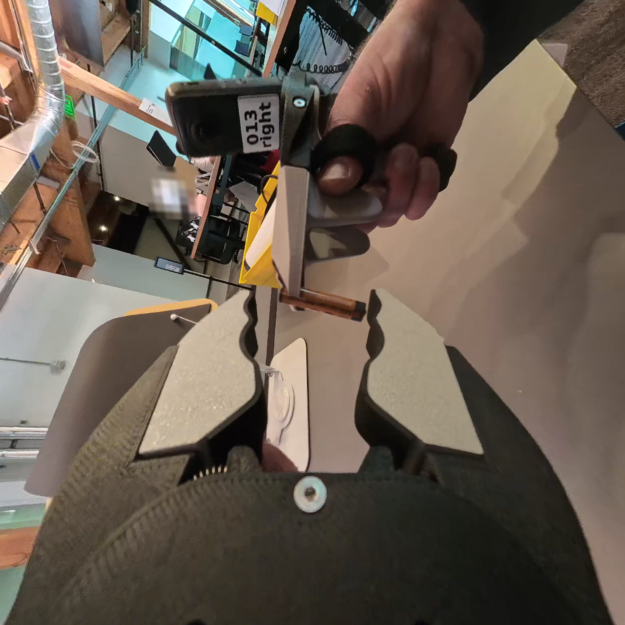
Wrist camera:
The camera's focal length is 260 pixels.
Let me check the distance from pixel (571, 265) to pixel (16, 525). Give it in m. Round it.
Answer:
5.01 meters
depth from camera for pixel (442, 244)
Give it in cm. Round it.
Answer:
27 centimeters
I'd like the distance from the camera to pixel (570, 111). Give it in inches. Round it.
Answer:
8 inches
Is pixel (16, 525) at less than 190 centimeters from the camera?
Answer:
nope
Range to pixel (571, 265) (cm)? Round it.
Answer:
18 centimeters
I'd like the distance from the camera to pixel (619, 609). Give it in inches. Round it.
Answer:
5 inches
